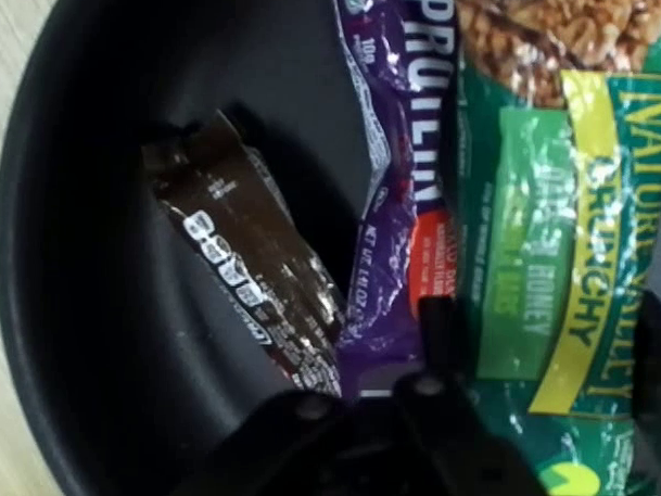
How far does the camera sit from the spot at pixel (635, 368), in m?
0.148 metres
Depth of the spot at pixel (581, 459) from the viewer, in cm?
15.2 centimetres
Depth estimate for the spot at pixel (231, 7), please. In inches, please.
9.3 inches
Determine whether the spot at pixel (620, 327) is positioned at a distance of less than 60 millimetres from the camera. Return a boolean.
false
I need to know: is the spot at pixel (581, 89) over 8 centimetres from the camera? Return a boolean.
true
